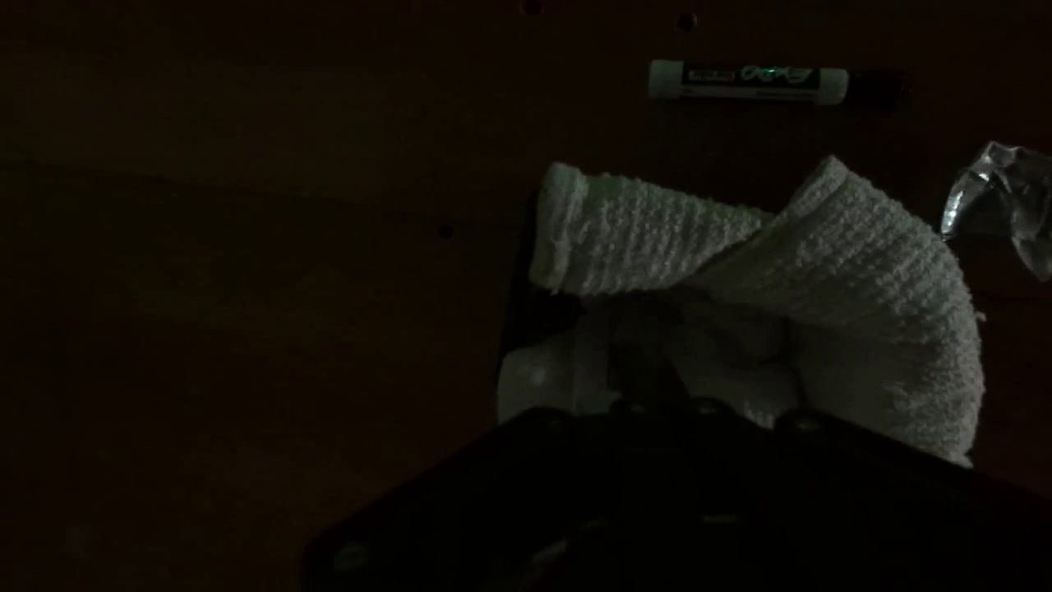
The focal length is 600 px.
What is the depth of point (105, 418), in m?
0.47
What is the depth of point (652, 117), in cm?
32.4
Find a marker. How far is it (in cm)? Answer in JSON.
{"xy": [680, 79], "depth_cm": 29.6}
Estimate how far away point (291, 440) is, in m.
0.44
